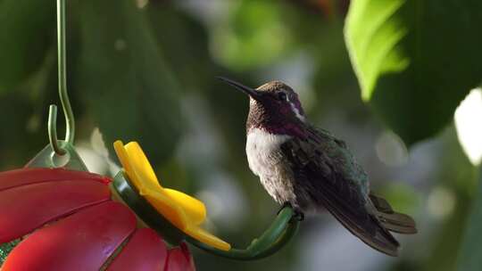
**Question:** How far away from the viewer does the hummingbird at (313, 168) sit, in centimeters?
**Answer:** 58.6

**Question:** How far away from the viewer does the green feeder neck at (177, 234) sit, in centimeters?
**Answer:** 61.3

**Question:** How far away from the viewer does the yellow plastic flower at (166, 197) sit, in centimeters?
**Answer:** 58.8

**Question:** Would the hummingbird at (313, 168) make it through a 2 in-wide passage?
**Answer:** Yep.

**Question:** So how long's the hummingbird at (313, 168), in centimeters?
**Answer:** 9.0

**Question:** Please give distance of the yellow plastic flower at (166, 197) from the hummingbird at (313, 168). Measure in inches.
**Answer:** 2.1

